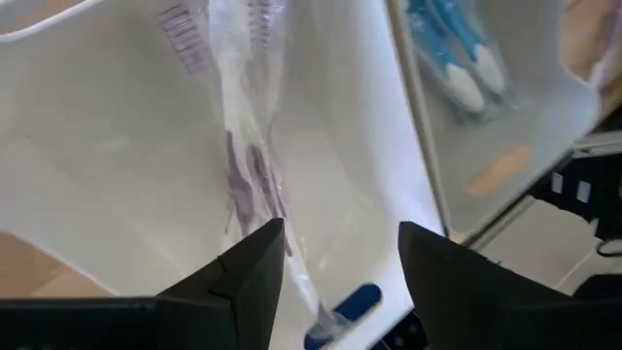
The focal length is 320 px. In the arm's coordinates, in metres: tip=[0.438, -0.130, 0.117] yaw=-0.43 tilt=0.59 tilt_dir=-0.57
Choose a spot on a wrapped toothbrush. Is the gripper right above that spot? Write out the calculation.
Wrapped toothbrush: pixel (255, 166)
Where the gripper would land: (243, 157)
Gap right in the picture ≈ 0.006 m
Gap up in the picture ≈ -0.007 m
Picture right, in the arm's axes = (cos(yaw), sin(yaw)) = (cos(-0.43), sin(-0.43)) = (0.909, -0.417)
Picture up, in the arm's axes = (-sin(yaw), cos(yaw)) = (0.417, 0.909)
Move = gap right × picture right + gap up × picture up = 0.006 × (0.909, -0.417) + (-0.007) × (0.417, 0.909) = (0.003, -0.009) m
New position = tip + move = (0.438, -0.130) + (0.003, -0.009) = (0.441, -0.139) m
Length of the move = √(0.003² + (-0.009)²) = 0.009 m
Lined up (within 0.02 m)? 0.009 < 0.02, so yes
